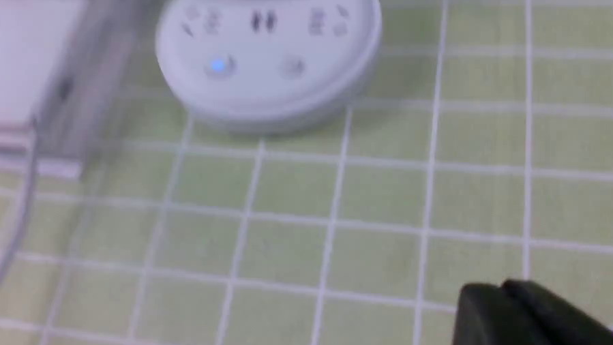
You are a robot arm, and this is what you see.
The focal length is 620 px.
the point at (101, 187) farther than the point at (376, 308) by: 52 millimeters
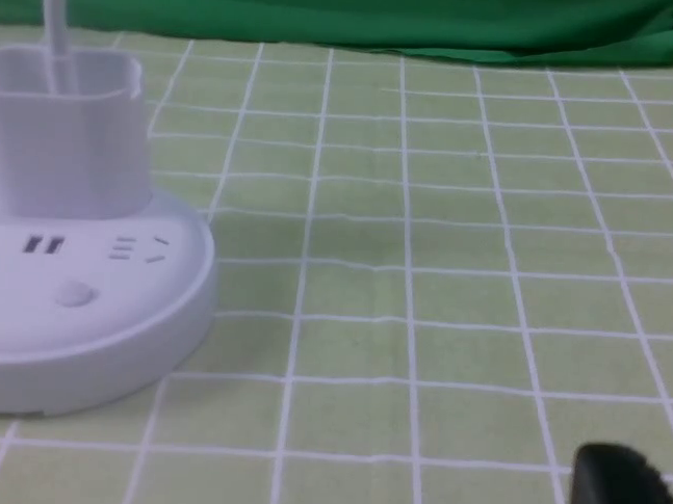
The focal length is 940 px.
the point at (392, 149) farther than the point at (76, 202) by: 130 millimeters
